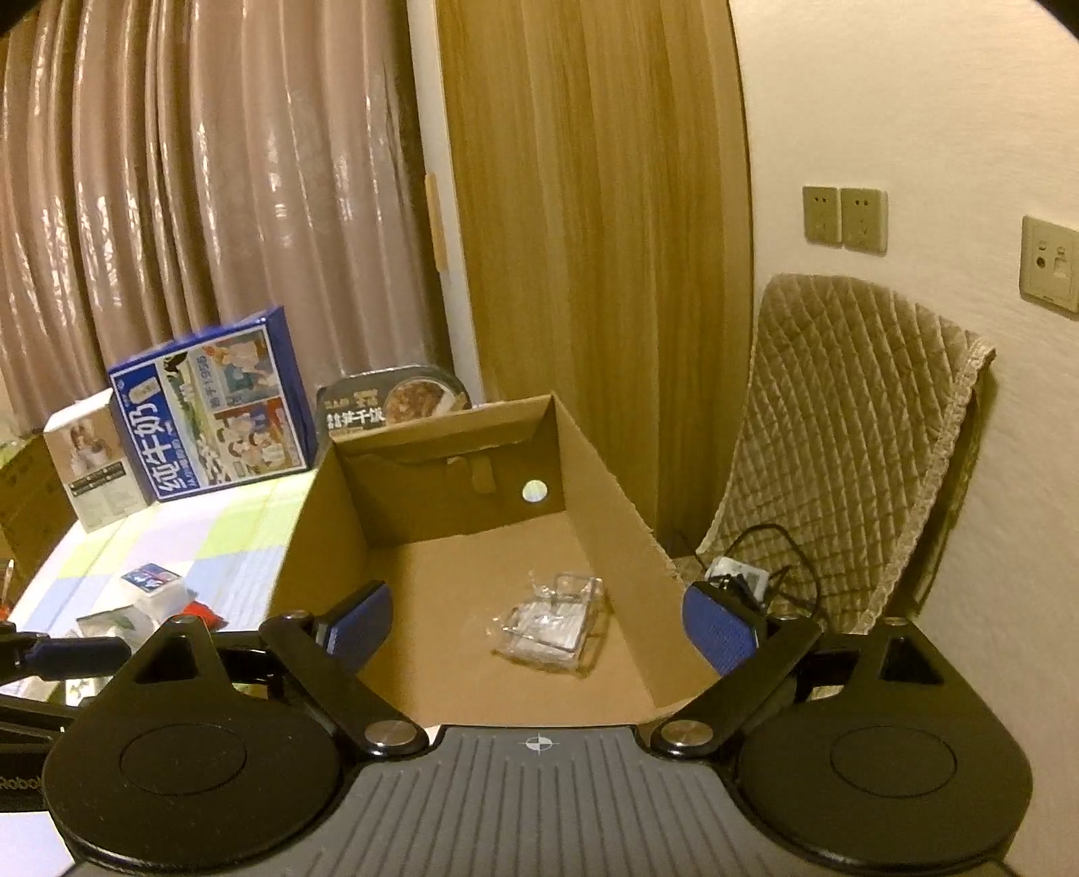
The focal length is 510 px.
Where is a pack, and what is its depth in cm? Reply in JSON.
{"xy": [552, 624], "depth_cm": 35.5}
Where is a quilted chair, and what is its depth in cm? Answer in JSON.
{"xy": [843, 438], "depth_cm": 58.1}
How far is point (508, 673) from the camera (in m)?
0.341
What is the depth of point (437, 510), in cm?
47.5
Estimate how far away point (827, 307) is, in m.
0.578
